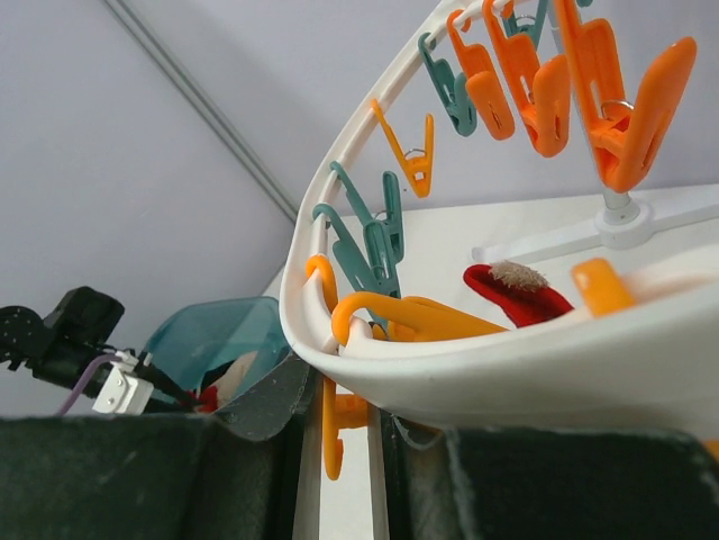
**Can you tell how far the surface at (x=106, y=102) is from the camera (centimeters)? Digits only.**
76.8

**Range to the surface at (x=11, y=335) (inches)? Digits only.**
19.0

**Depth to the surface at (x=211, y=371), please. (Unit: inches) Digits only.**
30.4

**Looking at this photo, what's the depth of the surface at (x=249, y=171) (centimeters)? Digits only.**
96.1

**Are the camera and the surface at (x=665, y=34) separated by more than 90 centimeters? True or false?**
False.

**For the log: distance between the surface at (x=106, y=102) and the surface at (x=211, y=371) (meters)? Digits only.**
0.509

